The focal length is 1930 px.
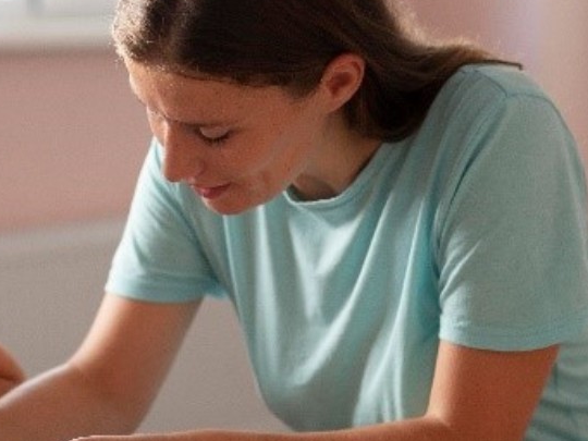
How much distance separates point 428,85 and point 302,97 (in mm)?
172

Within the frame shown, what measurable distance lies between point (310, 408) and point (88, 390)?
9.5 inches

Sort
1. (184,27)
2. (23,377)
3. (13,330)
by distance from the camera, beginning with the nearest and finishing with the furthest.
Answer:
(184,27) → (23,377) → (13,330)

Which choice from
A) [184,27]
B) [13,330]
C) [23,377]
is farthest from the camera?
[13,330]

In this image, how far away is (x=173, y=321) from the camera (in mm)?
2113

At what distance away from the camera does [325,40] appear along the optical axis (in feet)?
5.93

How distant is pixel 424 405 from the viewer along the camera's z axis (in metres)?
1.92

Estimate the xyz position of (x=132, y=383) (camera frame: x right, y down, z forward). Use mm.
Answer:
(-176, 179, 2101)

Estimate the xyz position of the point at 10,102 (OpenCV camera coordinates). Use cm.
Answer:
(-57, -24, 385)

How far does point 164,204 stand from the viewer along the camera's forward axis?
206 cm

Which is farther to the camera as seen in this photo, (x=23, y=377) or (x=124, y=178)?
(x=124, y=178)

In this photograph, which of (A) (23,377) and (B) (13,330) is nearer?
(A) (23,377)

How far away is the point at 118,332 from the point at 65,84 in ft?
6.58

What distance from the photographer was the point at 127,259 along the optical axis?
6.93 ft

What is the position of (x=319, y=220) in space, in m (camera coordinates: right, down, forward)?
(0.03, 0.00, 1.99)

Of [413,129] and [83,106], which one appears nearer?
[413,129]

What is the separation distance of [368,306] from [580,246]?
239 mm

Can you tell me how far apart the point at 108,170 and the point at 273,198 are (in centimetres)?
223

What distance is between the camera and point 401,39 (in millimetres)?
1889

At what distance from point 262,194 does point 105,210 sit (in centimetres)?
236

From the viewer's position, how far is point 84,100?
4.09 meters

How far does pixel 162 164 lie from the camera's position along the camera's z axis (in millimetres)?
1853

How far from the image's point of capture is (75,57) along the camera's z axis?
4.07m
